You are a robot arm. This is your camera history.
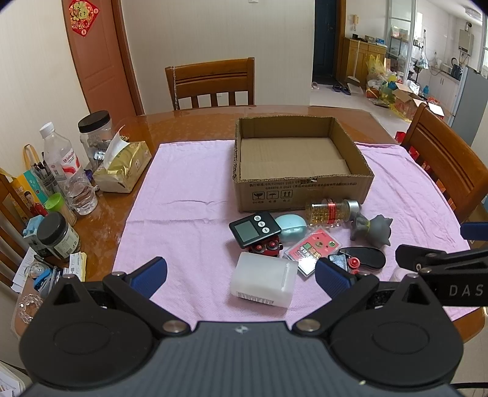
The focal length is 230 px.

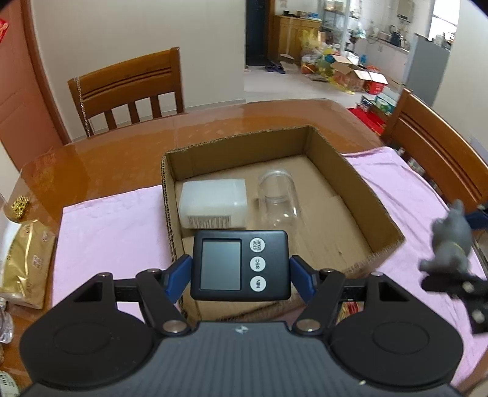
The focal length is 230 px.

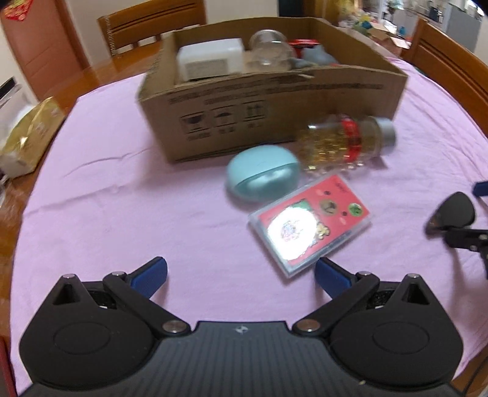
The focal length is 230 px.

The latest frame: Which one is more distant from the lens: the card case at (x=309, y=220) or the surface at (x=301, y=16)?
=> The surface at (x=301, y=16)
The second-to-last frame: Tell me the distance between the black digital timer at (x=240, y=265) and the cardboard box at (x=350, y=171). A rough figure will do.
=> 242 mm
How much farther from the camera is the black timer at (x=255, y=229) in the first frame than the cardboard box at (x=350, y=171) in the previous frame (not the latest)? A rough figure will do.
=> 52 mm
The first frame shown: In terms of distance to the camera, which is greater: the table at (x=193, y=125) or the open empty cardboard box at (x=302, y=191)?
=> The table
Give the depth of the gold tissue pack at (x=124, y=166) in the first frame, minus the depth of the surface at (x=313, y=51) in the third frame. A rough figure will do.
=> 242 mm
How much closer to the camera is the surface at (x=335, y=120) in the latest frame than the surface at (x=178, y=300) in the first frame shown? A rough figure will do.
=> 142 mm
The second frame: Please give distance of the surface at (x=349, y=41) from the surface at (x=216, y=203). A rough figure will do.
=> 4670 mm
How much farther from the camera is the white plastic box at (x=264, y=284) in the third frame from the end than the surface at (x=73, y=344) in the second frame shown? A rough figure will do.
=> 241 mm
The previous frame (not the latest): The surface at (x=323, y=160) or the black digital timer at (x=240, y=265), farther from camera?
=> The surface at (x=323, y=160)
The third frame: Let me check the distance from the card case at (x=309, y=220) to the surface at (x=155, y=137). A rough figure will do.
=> 143 mm
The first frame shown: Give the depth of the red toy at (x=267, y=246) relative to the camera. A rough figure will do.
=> 339 mm
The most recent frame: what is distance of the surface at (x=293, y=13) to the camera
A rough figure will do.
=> 2762 mm
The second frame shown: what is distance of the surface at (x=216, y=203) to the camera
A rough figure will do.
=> 275 mm
